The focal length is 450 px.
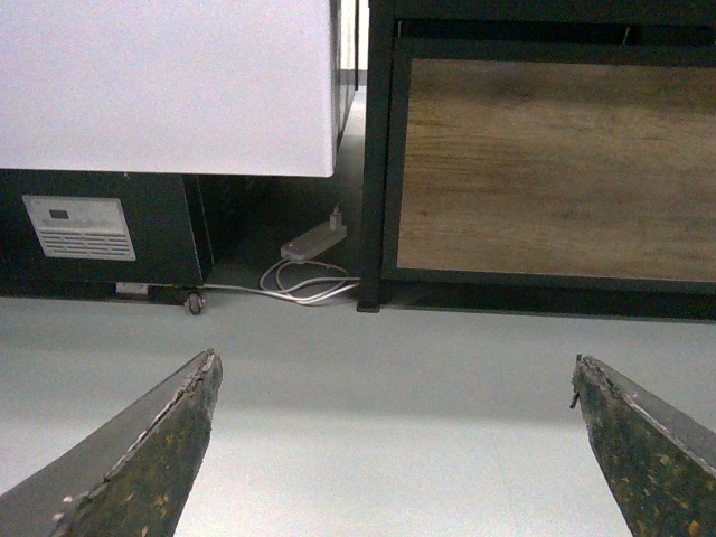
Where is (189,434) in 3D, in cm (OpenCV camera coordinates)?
(-3.2, 3.1, 8.4)

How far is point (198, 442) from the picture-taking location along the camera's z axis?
0.088 m

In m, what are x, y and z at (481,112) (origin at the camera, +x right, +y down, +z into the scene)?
(0.223, -0.287, 0.796)

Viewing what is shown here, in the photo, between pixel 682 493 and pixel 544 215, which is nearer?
pixel 682 493

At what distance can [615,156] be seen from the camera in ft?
2.710

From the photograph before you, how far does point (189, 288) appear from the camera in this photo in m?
1.054

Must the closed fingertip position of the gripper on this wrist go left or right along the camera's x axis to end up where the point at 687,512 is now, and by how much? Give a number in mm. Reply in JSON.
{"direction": "right", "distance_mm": 43}

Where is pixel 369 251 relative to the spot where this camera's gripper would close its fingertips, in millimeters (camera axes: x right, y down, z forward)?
(18, -67, 849)

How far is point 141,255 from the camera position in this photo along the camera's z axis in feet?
3.303

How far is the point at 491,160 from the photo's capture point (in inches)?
33.07

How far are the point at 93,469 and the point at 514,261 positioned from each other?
0.969m

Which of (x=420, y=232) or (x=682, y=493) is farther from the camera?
(x=420, y=232)

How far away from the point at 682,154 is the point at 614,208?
14.4 centimetres

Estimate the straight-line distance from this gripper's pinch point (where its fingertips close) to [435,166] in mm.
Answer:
794

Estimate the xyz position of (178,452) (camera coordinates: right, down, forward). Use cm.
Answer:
(-3.2, 3.3, 8.0)

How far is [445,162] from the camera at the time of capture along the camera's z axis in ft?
2.775

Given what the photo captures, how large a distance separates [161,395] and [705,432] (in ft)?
0.306

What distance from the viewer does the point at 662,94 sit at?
768 millimetres

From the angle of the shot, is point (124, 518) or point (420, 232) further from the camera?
point (420, 232)

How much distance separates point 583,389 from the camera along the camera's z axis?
0.316 feet

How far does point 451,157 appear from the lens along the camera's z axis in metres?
0.840

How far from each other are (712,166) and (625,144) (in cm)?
17.8

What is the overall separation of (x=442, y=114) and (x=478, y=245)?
284mm

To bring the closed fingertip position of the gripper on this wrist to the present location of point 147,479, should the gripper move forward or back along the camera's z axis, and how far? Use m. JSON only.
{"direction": "back", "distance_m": 0.030}

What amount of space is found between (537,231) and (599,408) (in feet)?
2.930
